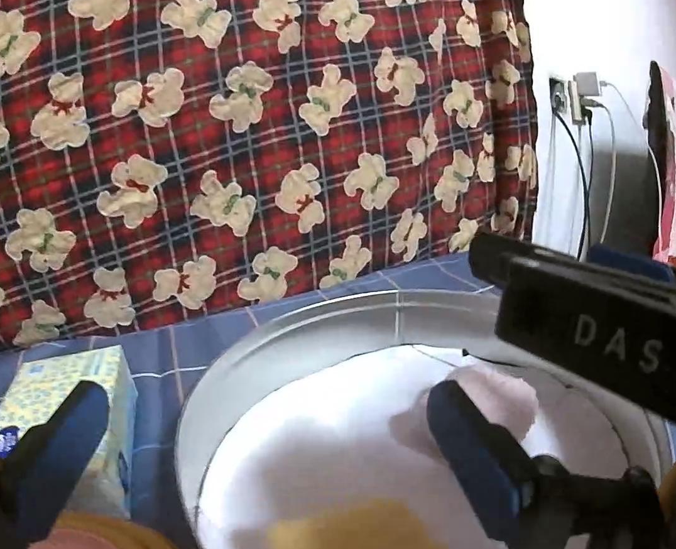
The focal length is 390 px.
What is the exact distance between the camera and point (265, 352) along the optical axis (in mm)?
265

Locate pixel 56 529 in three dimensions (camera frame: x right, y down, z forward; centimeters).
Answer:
(-11.3, 11.1, 10.3)

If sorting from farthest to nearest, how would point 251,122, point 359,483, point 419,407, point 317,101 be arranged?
point 317,101 → point 251,122 → point 419,407 → point 359,483

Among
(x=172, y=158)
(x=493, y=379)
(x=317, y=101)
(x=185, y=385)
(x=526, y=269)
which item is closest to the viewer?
(x=526, y=269)

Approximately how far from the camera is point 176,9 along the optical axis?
29.1 centimetres

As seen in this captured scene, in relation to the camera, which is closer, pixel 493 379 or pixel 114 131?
pixel 493 379

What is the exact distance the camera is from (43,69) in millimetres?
239

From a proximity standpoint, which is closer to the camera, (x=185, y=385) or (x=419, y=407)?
(x=419, y=407)

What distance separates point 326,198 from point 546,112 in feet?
1.701

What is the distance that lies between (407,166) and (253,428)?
376 mm

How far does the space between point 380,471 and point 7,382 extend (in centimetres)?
35.5

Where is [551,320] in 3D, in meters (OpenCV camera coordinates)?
(0.050, 0.010, 0.078)

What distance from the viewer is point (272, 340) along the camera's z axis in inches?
10.54

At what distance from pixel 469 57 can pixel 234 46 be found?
1.180 ft

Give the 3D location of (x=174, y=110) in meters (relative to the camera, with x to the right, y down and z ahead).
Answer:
(-0.155, -0.163, 0.329)

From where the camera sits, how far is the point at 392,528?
0.133 meters

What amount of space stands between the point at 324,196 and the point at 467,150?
0.243m

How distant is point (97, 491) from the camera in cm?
14.9

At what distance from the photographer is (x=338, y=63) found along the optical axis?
0.408 meters

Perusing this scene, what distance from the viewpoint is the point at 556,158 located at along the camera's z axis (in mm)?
670

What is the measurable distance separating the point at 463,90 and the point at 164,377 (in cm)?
53.8

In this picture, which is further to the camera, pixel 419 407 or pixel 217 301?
pixel 217 301

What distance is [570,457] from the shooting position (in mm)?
197
